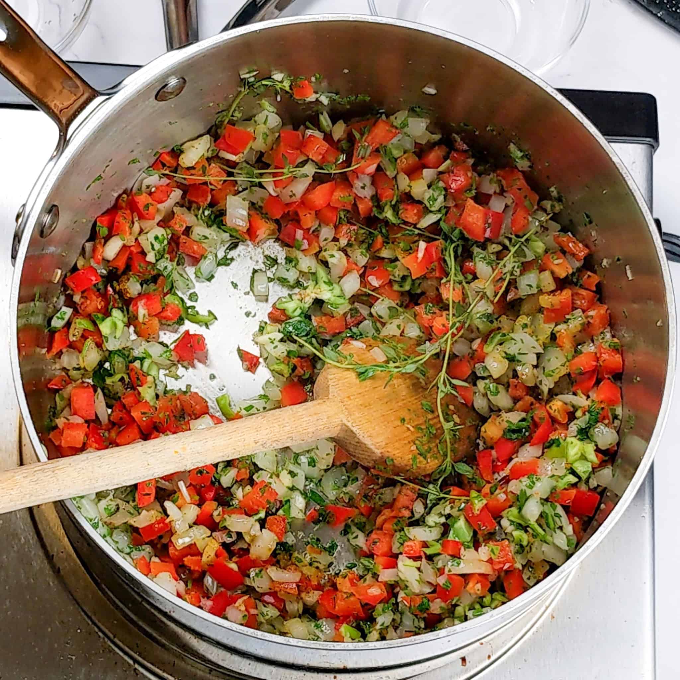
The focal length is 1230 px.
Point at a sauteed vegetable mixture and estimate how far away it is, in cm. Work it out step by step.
Location: (347, 285)
Opposite edges: (103, 215), (584, 526)
Size in the image = √((584 − 103)² + (526 − 215)²) = 573 px
Physical size ≈ 21.2 cm
Depth = focal length × physical size ÷ size in the image = 1230 × 21.2 ÷ 573 = 45.5 cm
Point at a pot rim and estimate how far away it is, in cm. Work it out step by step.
Location: (181, 57)
Opposite edges: (105, 95), (576, 566)
Size in the image = √((576 − 105)² + (566 − 95)²) = 666 px
Physical size ≈ 21.8 cm
Depth = focal length × physical size ÷ size in the image = 1230 × 21.8 ÷ 666 = 40.3 cm
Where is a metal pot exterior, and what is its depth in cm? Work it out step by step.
Location: (386, 86)
Opposite edges: (62, 153), (672, 338)
Size in the image = √((672 − 62)² + (338 − 153)²) = 637 px
Physical size ≈ 22.3 cm
Depth = focal length × physical size ÷ size in the image = 1230 × 22.3 ÷ 637 = 43.1 cm
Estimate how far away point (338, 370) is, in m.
0.45
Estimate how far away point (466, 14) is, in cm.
52.0
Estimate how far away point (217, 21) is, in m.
0.50
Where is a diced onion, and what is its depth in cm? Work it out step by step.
Location: (469, 567)
Opposite edges: (445, 568), (492, 567)
Size in the image = √((492 − 445)² + (568 − 567)²) = 47 px
Physical size ≈ 1.6 cm
Depth = focal length × physical size ÷ size in the image = 1230 × 1.6 ÷ 47 = 41.9 cm
